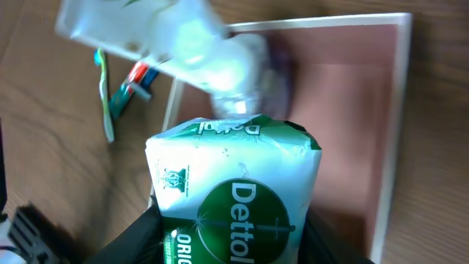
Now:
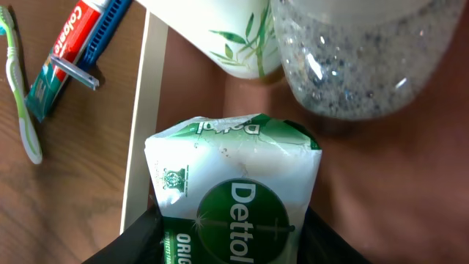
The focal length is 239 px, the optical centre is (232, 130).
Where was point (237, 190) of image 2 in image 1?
moved
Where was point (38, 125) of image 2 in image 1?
[114, 120]
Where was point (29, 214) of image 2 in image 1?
[103, 172]
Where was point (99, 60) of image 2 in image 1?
[152, 83]
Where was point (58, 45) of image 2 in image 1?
[131, 74]
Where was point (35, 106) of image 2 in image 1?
[113, 108]
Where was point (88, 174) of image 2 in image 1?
[139, 150]
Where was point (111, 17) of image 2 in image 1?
hidden
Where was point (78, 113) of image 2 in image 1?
[137, 113]
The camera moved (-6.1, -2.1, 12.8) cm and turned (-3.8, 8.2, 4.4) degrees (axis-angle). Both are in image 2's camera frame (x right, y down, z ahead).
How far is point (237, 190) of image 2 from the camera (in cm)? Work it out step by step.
Same point in image 1: it moved, so can't triangulate
Estimated depth: about 7.0 cm
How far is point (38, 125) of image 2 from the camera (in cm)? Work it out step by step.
Same point in image 1: (114, 120)
Lens distortion: small
With the camera's turn undone = (114, 120) rotated by (3.8, -8.2, -4.4) degrees = (66, 114)
Shift in x = 66 - 38 = 28 px
Pixels from centre = 66 - 232 = -166 px
Depth = (focal length * move right - pixels from centre * move ahead) / shift = (239 * (-6.1) - (-166) * 12.8) / 28 = (-1457.9 - (-2124.8)) / 28 = 666.9 / 28 = 23.8 cm
